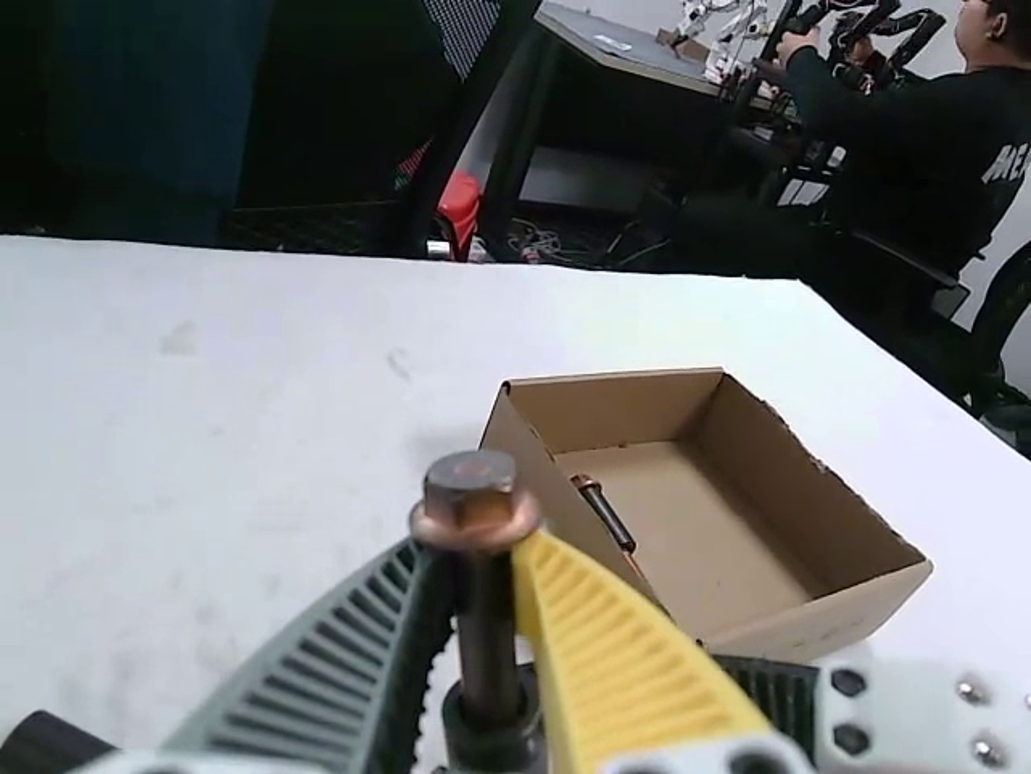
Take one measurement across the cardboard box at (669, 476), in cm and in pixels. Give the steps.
True size ≈ 18.5 cm
Edge pixels: (547, 379), (869, 634)
Apparent size = √((869 − 547)² + (634 − 379)²) = 411 px
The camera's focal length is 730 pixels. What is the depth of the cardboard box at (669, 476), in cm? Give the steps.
Distance = focal length × true size / apparent size = 730 × 18.5 / 411 = 32.9 cm
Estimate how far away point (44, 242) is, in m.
0.398
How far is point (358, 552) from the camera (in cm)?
29.0
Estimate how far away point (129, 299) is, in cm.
37.8
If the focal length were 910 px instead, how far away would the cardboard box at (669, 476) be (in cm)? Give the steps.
Distance = focal length × true size / apparent size = 910 × 18.5 / 411 = 41.0 cm
